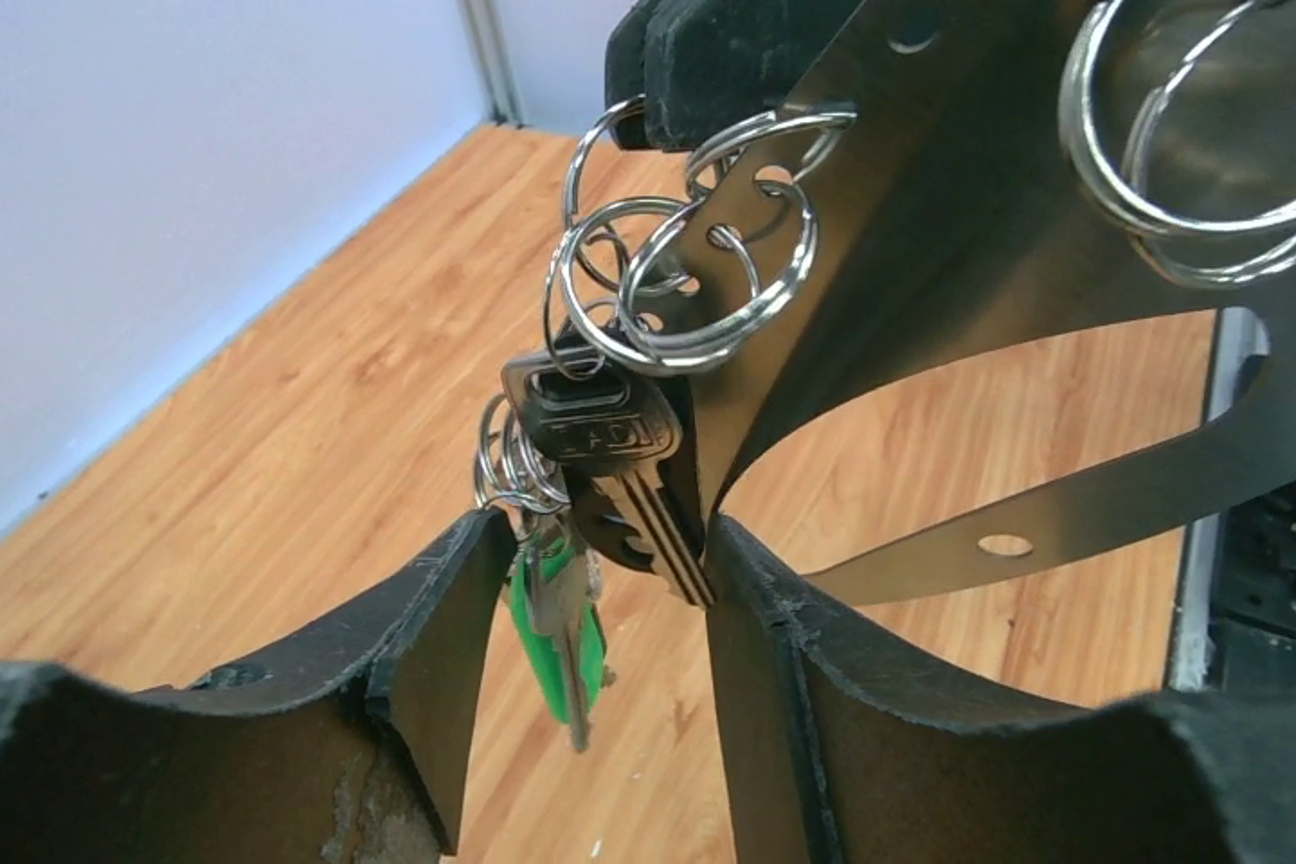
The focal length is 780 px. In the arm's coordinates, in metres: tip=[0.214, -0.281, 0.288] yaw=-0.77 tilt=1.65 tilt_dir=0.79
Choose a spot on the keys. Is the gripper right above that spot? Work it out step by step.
Keys: at (605, 438)
Going straight down, the gripper lands at: (597, 530)
Error right in the picture ≈ 0.006 m
Error up in the picture ≈ -0.004 m
Picture right, in the arm's axes = (cos(yaw), sin(yaw)) = (cos(-0.77), sin(-0.77)) = (0.718, -0.696)
Picture up, in the arm's axes = (-sin(yaw), cos(yaw)) = (0.696, 0.718)
Move = error right * picture right + error up * picture up = 0.006 * (0.718, -0.696) + (-0.004) * (0.696, 0.718) = (0.002, -0.007) m
New position = tip + move = (0.214, -0.281) + (0.002, -0.007) = (0.216, -0.288) m
Distance to move = sqrt(0.002^2 + (-0.007)^2) = 0.007 m
Lined up (within 0.02 m)? 0.007 < 0.02, so yes
